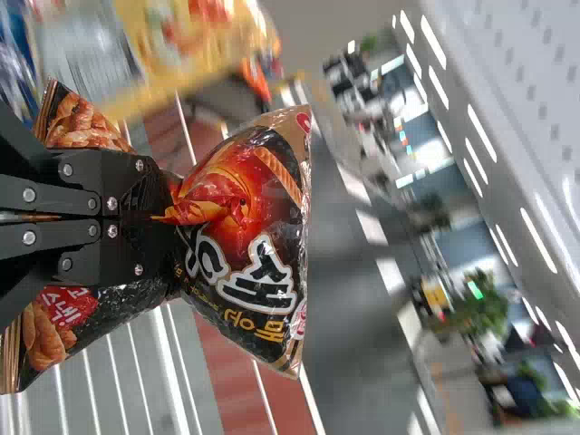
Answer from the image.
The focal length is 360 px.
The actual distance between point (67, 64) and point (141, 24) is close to 0.081 m.
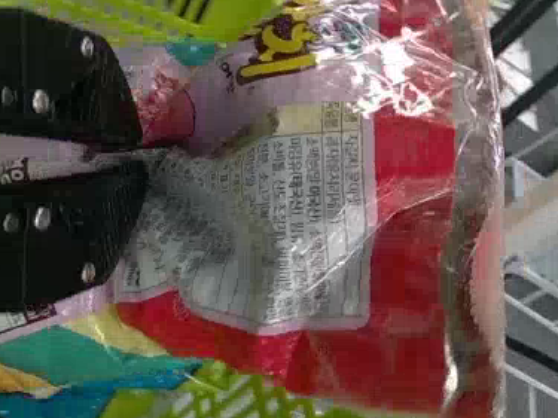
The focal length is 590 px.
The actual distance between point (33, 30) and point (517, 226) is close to 0.196 m.
